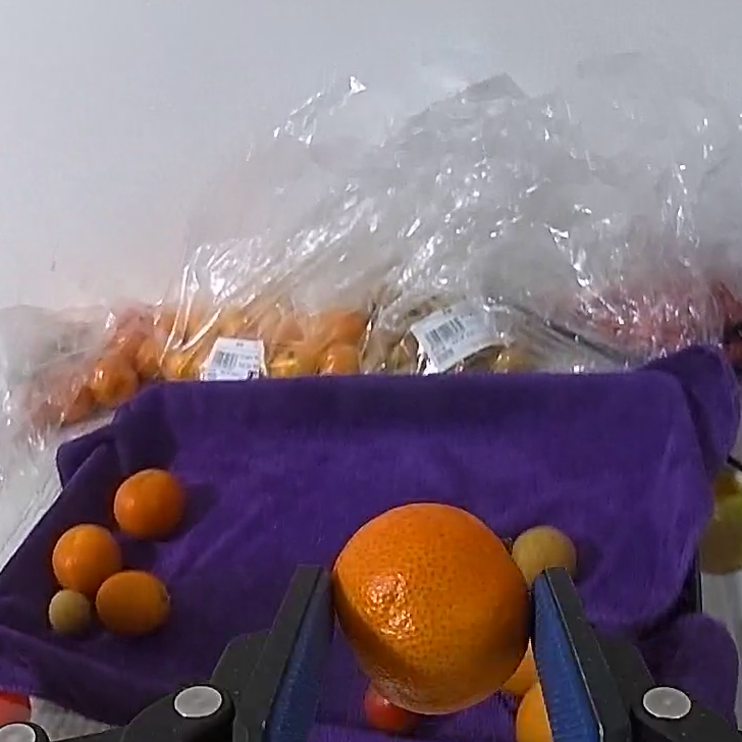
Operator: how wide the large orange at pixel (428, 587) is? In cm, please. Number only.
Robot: 3.5
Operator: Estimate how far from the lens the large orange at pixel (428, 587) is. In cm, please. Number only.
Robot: 10.9
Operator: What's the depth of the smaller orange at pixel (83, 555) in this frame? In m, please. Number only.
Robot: 0.285
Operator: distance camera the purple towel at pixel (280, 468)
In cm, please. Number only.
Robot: 35.6
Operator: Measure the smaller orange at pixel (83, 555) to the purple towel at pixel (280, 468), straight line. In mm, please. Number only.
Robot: 125
